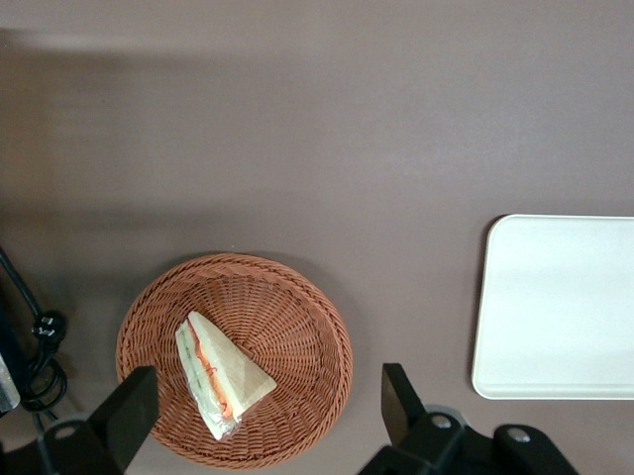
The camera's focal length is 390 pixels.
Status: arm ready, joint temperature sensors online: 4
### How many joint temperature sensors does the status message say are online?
The status message says 4 joint temperature sensors are online.

### Any idea how far the basket seen at (298,316) is from the sandwich seen at (219,374)?
12.7 centimetres

### The basket seen at (298,316) is further than the sandwich seen at (219,374) by how much?
7.7 centimetres

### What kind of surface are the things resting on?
A plain grey surface

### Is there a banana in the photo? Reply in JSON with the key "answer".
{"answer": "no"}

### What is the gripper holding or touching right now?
Nothing

### In this picture, how far from the camera is pixel (584,363)?
54.4 centimetres

